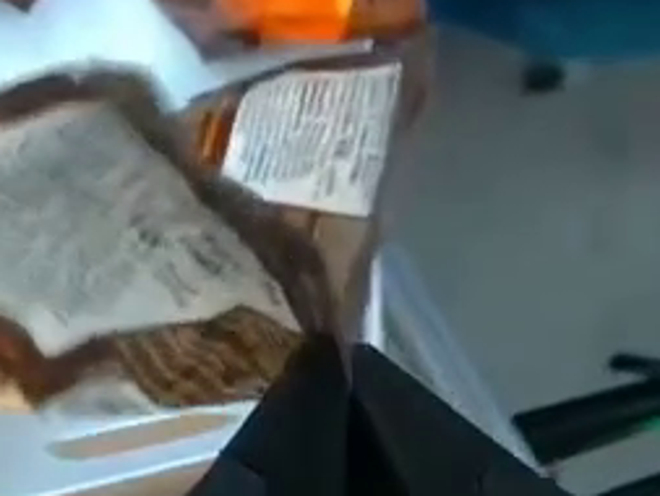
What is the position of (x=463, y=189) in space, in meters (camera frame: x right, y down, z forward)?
(0.208, -0.094, 1.378)

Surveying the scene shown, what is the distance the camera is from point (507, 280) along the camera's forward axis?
1.46m

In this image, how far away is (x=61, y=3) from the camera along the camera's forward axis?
10.88 inches

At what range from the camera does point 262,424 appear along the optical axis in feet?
0.26

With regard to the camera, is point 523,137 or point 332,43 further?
point 523,137

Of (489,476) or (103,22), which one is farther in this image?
(103,22)

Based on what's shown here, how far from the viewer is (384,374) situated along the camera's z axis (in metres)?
0.10

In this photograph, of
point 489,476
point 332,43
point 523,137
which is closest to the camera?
point 489,476

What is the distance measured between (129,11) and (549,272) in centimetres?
131.4

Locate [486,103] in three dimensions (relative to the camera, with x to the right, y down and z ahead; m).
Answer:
(0.247, -0.233, 1.389)

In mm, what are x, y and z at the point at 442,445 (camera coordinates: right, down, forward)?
(10, 18, 77)

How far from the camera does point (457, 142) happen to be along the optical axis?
135.9 centimetres

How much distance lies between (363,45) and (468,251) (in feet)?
3.89

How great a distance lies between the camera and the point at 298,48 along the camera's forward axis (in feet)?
0.83

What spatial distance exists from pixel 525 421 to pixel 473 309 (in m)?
1.01

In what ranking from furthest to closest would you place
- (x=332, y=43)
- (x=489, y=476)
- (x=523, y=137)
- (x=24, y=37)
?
(x=523, y=137) > (x=24, y=37) > (x=332, y=43) > (x=489, y=476)

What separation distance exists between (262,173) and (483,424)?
12.2 centimetres

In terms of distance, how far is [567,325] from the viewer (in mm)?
1567

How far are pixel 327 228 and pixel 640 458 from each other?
304mm

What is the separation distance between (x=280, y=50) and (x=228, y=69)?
0.04 meters

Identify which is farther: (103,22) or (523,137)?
(523,137)

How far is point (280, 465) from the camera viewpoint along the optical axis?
71 millimetres

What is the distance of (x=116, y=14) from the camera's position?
0.29 m
